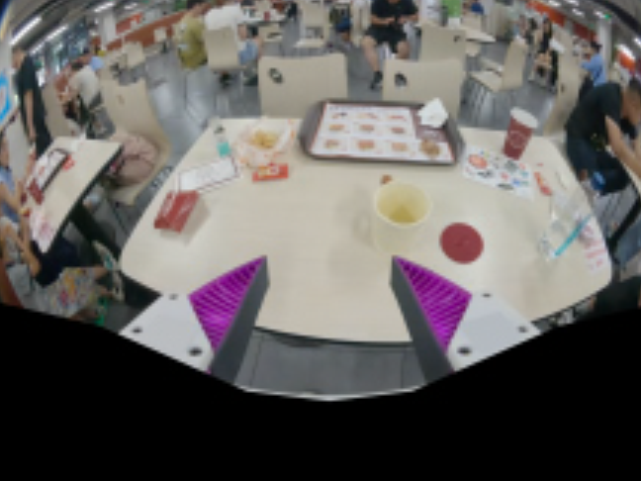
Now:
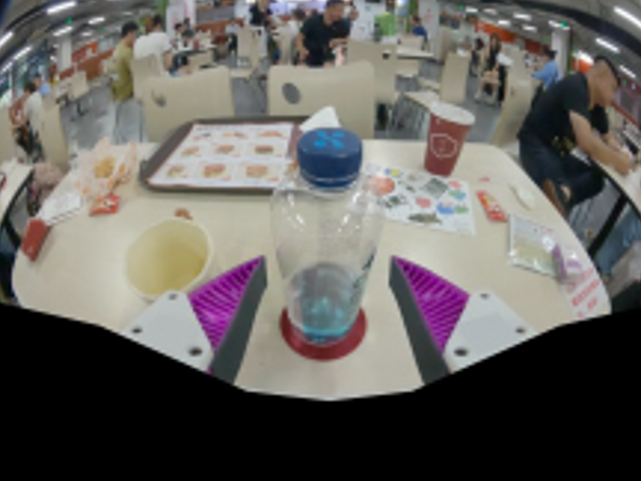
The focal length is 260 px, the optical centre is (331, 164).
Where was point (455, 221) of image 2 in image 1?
[522, 190]
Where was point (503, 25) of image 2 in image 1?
[553, 5]
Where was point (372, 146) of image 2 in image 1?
[468, 132]
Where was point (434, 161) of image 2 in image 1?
[510, 149]
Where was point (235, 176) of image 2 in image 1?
[385, 150]
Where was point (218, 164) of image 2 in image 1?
[368, 140]
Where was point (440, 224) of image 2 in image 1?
[514, 191]
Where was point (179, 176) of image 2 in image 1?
[338, 148]
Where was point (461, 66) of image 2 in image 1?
[520, 56]
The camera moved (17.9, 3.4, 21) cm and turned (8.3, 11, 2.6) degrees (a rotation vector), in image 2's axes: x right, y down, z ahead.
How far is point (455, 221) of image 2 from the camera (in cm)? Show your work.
Same point in image 1: (522, 190)
Lens distortion: too large to triangulate
Estimated depth ~ 37.1 cm
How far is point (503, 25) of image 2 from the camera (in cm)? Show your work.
Same point in image 1: (553, 5)
Lens distortion: too large to triangulate
Estimated depth ~ 574.0 cm
